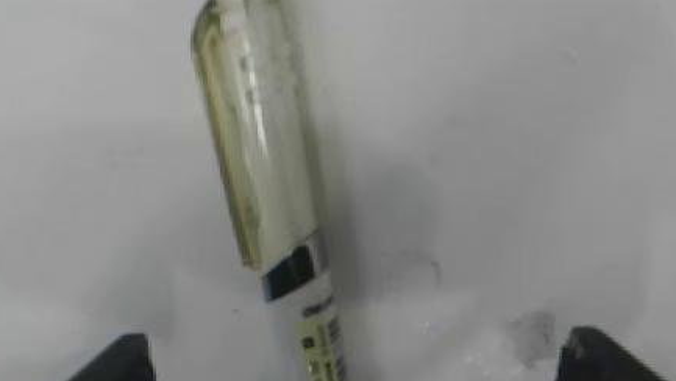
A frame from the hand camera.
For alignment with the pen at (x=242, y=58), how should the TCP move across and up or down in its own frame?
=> Left 16 mm, then up 43 mm.
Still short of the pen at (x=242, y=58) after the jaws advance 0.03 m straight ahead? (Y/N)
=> N.
